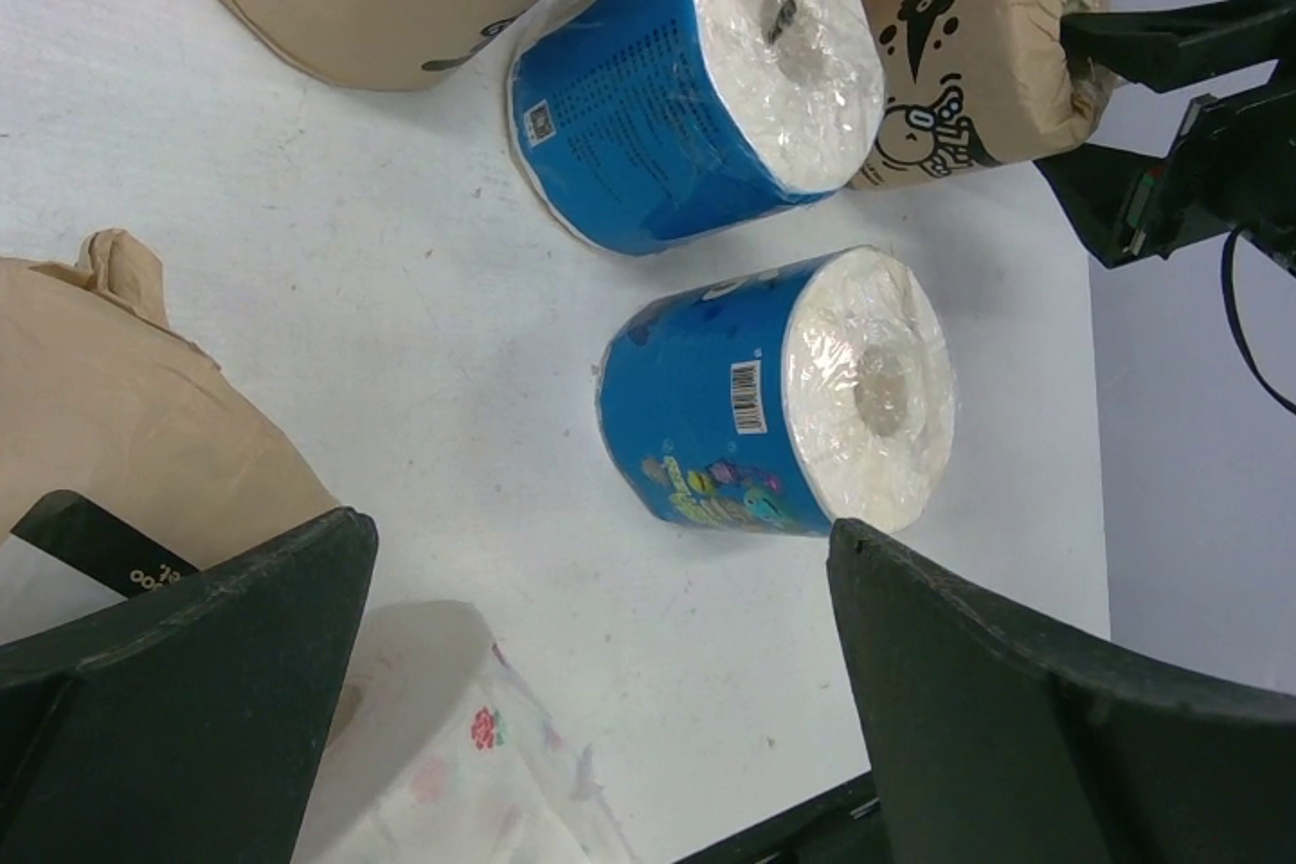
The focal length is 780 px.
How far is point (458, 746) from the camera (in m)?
0.18
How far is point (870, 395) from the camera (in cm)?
28.5
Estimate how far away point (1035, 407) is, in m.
0.62
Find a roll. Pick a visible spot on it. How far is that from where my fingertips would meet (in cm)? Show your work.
Where the fingertips would meet: pixel (596, 530), depth: about 14.9 cm
Roll: pixel (778, 387), depth: about 26.1 cm
Forward = object depth - fingertip depth = 26.1 - 14.9 = 11.2 cm
Right of the fingertips: about 5.7 cm
Down from the fingertips: about -3.5 cm
Total distance = sqrt(forward^2 + right^2 + down^2) = sqrt(11.2^2 + 5.7^2 + (-3.5)^2) = 13.0 cm
